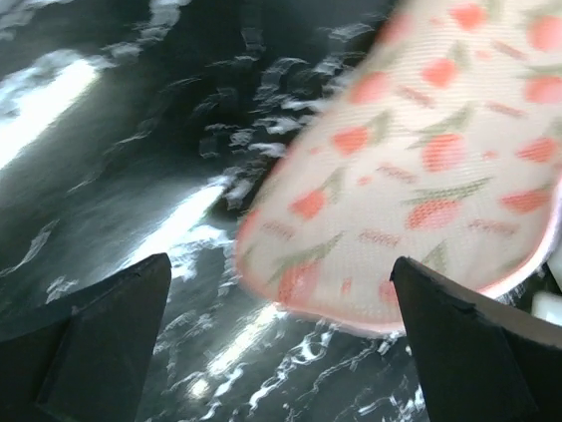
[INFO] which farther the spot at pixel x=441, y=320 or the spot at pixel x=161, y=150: spot at pixel x=161, y=150
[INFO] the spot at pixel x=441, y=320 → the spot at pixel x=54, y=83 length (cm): 23.8
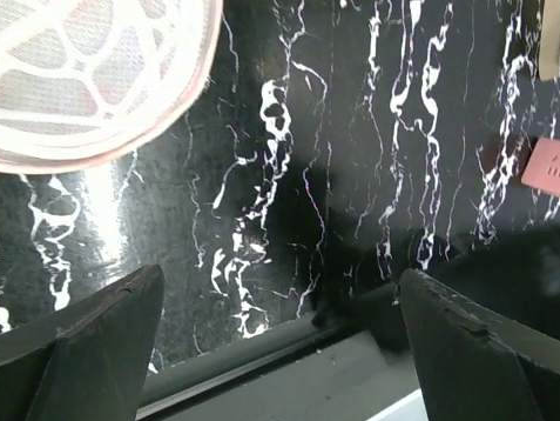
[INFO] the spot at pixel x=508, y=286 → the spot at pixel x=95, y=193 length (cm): 47.6
